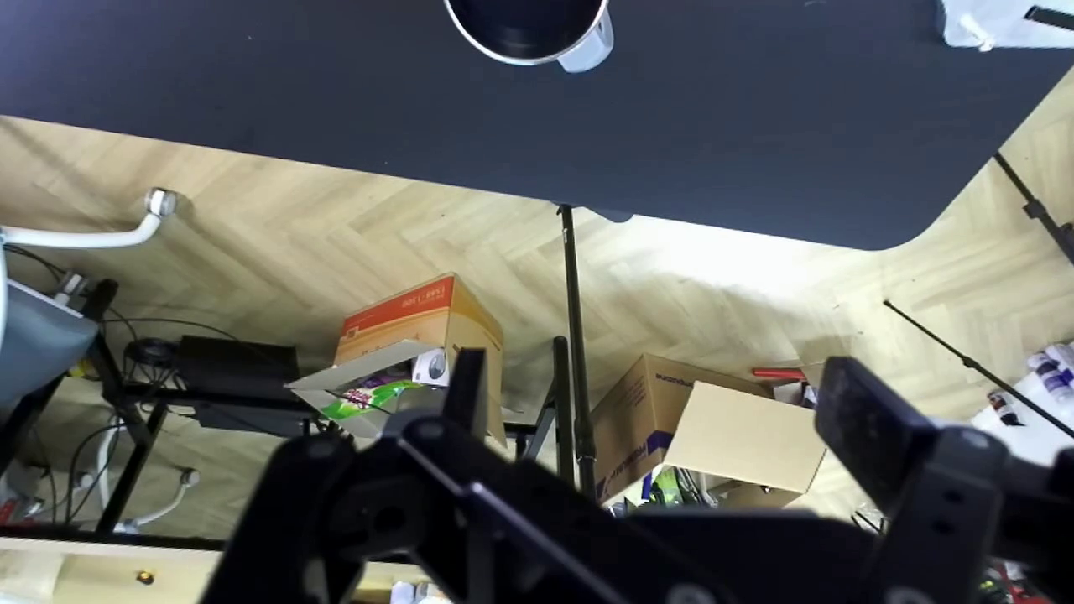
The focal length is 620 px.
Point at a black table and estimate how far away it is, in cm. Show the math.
Position in the image: (712, 152)
Opposite edges: (69, 125), (1019, 125)
Span in the image = 1019 - 69 = 950 px
Physical span ≈ 95.7 cm
Depth = focal length · physical span / span in the image = 620 · 95.7 / 950 = 62.5 cm
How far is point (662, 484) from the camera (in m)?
2.13
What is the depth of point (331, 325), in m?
1.95
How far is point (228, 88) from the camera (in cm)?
58.7
